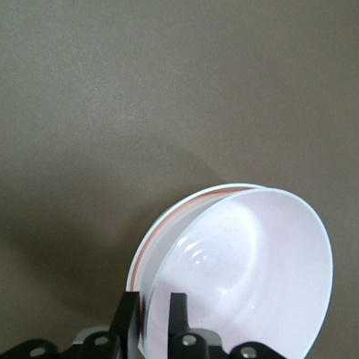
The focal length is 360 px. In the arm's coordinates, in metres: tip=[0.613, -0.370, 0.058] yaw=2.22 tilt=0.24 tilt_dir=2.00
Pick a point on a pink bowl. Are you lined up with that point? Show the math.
Pink bowl: at (248, 267)
Going straight down, the gripper lands at: (138, 265)
Offset right in the picture: about 0.067 m
Offset up in the picture: about -0.002 m
Picture right, in the arm's axes = (cos(yaw), sin(yaw)) = (cos(2.22), sin(2.22)) = (-0.605, 0.797)
Picture up, in the arm's axes = (-sin(yaw), cos(yaw)) = (-0.797, -0.605)
Move = offset right * picture right + offset up * picture up = 0.067 * (-0.605, 0.797) + (-0.002) * (-0.797, -0.605) = (-0.039, 0.055) m
New position = tip + move = (0.613, -0.370) + (-0.039, 0.055) = (0.574, -0.315) m
Distance to move = sqrt((-0.039)^2 + 0.055^2) = 0.067 m
Lined up (within 0.02 m)? 0.067 >= 0.02, so no
